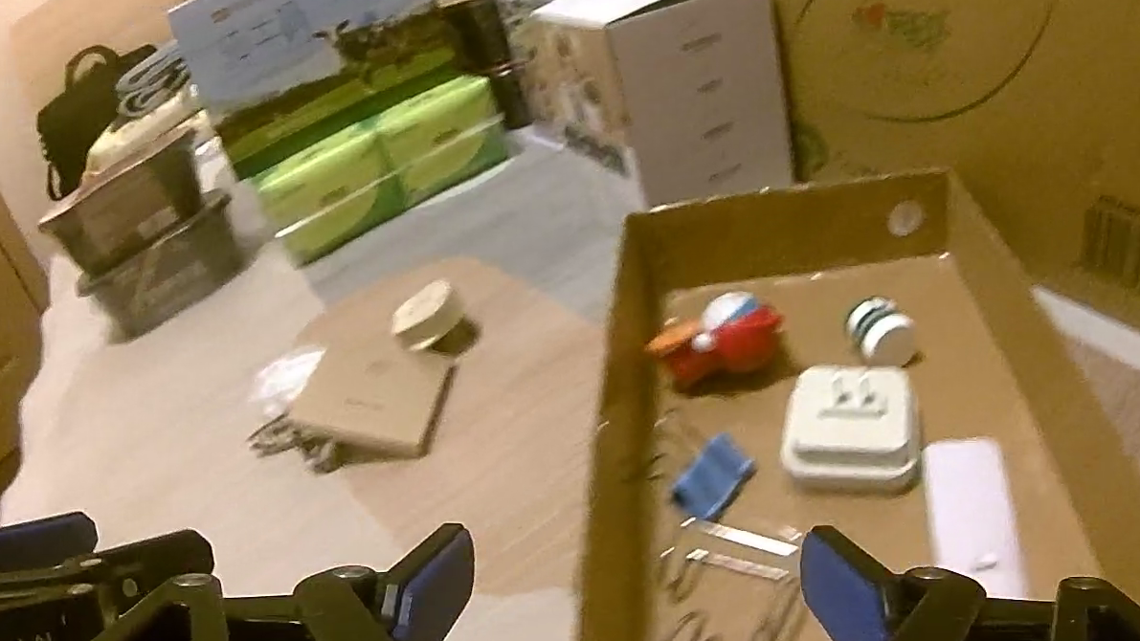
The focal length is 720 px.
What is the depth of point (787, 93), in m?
0.499
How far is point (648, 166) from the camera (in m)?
0.468
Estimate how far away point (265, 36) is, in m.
0.579
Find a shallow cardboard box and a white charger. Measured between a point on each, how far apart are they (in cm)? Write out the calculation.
Shallow cardboard box: at (812, 251), depth ~ 45.1 cm
White charger: at (849, 428), depth ~ 31.7 cm
Offset in the image plane ~ 10.4 cm
Depth offset = 45.1 - 31.7 = 13.4 cm
Distance = sqrt(offset in the image plane**2 + depth offset**2) = sqrt(10.4**2 + 13.4**2) = 17.0 cm
